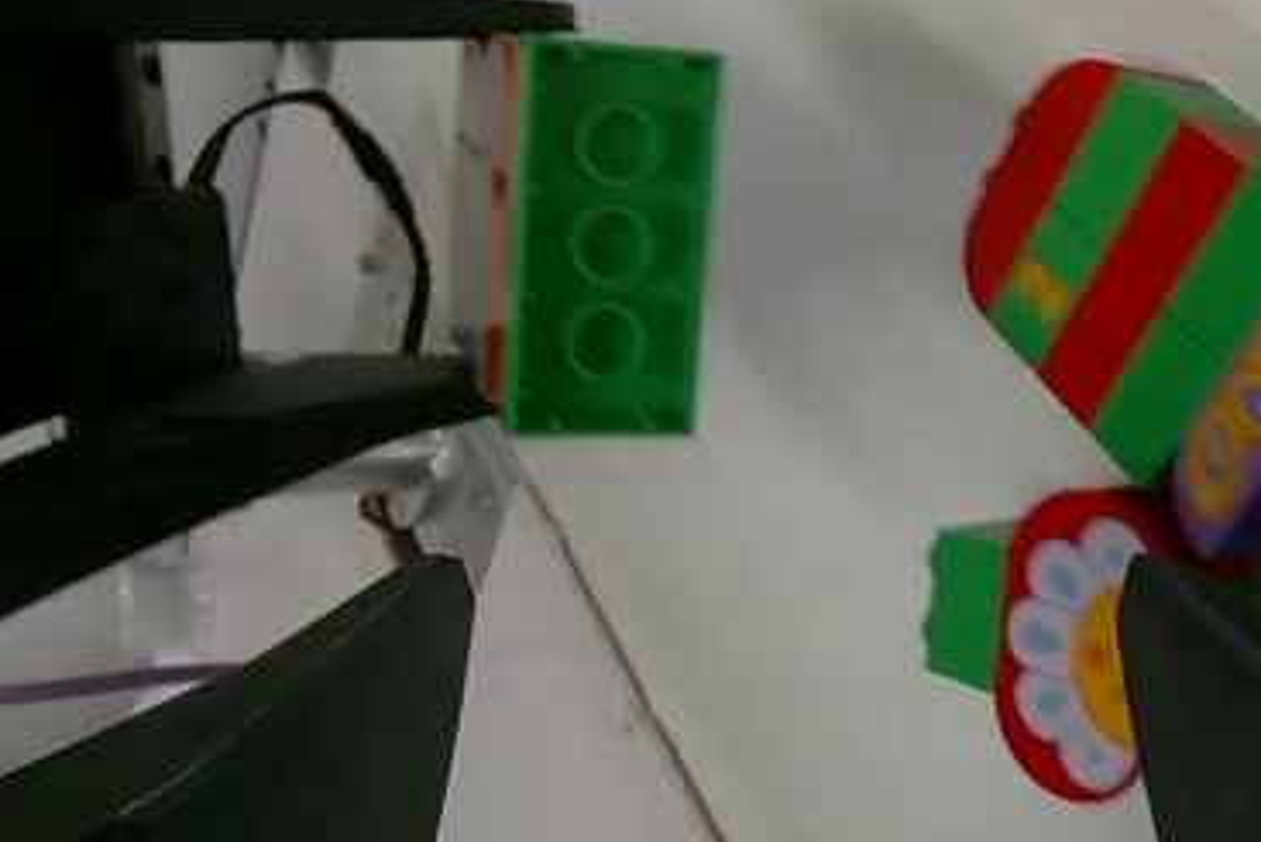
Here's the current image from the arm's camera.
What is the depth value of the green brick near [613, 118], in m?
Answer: About 0.212 meters.
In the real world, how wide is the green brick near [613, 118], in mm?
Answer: Looks like 31 millimeters.
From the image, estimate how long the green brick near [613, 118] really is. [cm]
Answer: That's around 6.2 centimeters.
